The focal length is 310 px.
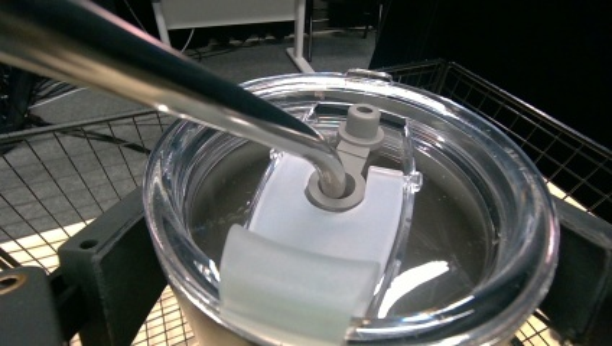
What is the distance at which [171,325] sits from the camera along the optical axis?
0.243 m

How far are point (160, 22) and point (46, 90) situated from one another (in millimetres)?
675

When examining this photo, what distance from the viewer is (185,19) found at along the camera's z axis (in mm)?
1697

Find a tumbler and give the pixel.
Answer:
[462, 216]

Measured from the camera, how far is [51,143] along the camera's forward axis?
130.6cm

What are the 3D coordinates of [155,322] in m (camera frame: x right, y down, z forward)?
(-0.119, 0.117, 0.244)

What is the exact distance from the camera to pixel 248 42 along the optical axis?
7.243 feet

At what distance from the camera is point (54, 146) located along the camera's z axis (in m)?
1.294

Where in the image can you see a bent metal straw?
(215, 108)

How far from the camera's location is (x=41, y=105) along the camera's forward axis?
148.6cm

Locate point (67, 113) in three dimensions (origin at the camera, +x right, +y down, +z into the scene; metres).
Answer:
(-1.127, -0.284, 1.464)

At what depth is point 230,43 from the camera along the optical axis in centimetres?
215.6

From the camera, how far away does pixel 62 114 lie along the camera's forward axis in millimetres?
1455
